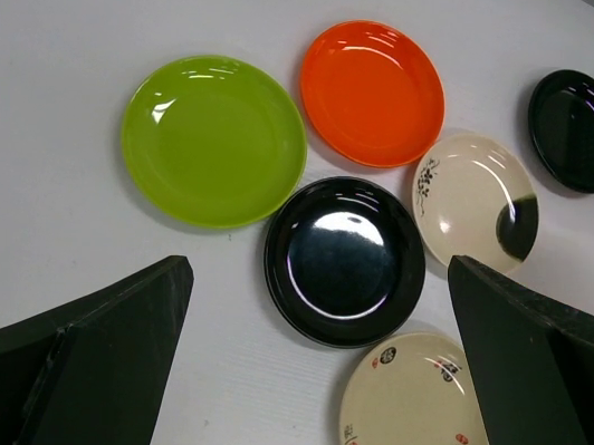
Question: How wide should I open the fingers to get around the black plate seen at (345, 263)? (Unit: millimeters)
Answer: 147

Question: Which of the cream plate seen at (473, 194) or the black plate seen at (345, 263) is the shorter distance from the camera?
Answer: black plate

